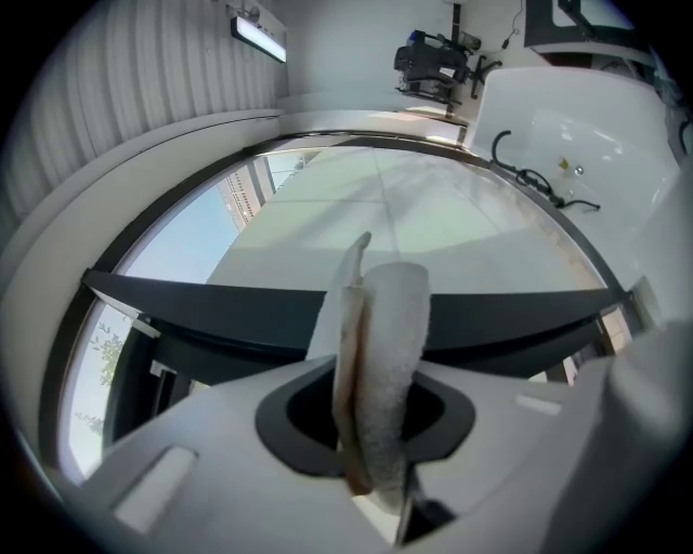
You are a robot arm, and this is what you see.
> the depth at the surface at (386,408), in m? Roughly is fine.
about 0.07 metres
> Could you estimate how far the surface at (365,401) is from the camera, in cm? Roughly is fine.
about 8 centimetres
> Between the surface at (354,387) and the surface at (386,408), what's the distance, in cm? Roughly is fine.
about 2 centimetres
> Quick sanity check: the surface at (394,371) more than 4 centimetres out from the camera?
yes
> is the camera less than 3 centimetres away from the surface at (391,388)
no
